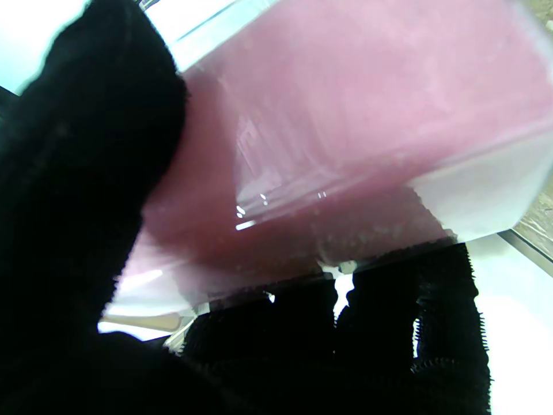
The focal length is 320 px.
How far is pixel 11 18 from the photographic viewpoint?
160.4 centimetres

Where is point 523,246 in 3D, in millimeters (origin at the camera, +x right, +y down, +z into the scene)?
(377, 60, 478)

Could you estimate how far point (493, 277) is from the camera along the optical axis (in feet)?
1.626

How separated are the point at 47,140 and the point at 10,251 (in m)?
0.019

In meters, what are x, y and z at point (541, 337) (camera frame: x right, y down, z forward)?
(0.369, 0.181, 0.431)

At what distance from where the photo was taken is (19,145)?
0.053 metres

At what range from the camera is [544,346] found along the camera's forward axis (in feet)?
1.397

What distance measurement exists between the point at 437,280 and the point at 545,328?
0.481 metres

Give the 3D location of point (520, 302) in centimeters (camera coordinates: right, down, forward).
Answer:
(36.2, 14.1, 46.2)

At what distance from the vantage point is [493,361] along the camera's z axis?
0.451m

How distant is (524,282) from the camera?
46.9 centimetres

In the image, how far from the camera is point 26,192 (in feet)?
0.168

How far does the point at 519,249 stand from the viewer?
48.6cm

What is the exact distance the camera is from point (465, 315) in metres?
0.100
